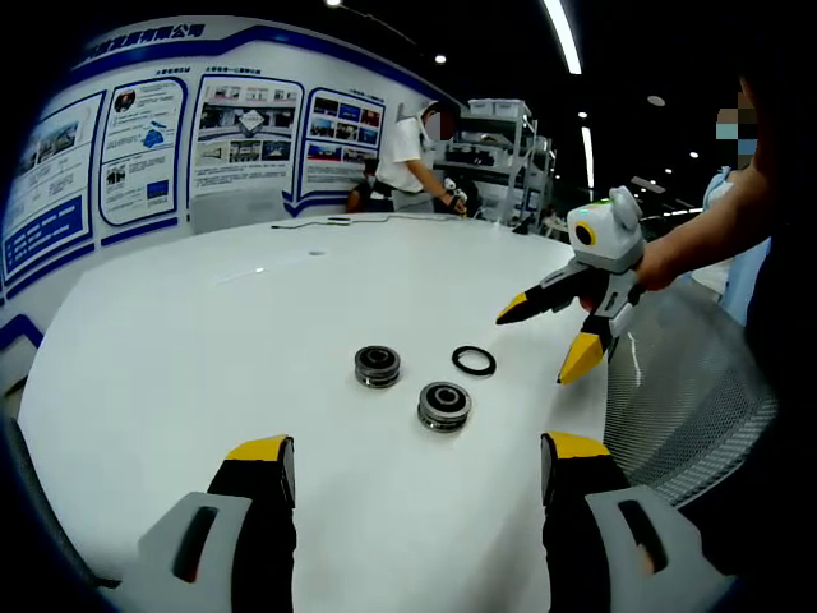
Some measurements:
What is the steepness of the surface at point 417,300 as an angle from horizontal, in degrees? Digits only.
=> 0
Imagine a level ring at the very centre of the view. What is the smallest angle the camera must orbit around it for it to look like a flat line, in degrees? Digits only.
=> 25
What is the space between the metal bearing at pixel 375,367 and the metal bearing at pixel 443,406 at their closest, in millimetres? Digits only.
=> 33
